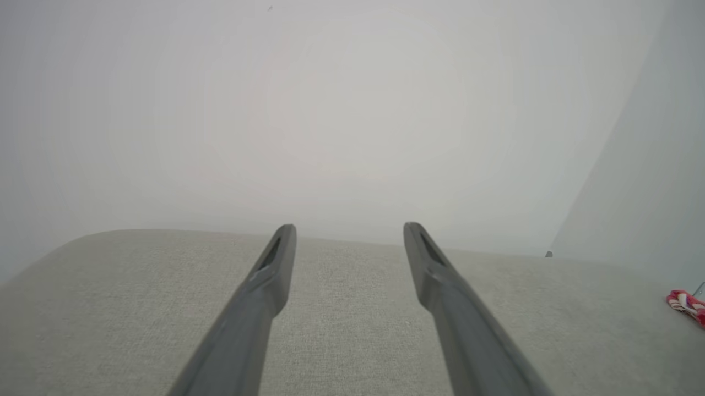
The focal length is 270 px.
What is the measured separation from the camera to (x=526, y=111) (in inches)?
21.12

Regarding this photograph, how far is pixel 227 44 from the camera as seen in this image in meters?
0.414

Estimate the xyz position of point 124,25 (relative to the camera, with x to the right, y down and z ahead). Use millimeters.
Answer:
(-334, -244, 379)

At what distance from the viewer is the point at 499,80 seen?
49.3 centimetres

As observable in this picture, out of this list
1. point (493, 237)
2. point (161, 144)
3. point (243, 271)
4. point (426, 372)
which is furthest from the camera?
point (493, 237)

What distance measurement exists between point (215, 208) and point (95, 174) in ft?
0.692

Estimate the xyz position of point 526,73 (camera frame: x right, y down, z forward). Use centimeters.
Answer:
(32.2, -21.7, 49.1)

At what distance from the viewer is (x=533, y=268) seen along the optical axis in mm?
448

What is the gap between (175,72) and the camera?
0.422 metres

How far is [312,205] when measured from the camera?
0.559 m

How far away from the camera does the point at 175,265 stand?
0.336m

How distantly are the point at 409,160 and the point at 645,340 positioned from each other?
42.9cm

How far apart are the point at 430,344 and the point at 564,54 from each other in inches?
21.54

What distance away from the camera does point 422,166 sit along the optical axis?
564 millimetres

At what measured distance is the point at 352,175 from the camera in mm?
548

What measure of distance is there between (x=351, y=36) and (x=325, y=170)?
238mm

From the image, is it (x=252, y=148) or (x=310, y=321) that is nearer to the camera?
(x=310, y=321)

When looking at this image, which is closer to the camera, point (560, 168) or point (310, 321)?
point (310, 321)

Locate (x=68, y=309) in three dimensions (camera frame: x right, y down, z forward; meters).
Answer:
(-0.286, 0.120, 0.257)

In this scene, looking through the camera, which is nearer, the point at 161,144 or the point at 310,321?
the point at 310,321

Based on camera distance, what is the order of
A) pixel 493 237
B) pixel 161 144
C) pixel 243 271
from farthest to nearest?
pixel 493 237 → pixel 161 144 → pixel 243 271

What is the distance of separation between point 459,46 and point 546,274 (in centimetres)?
40.5
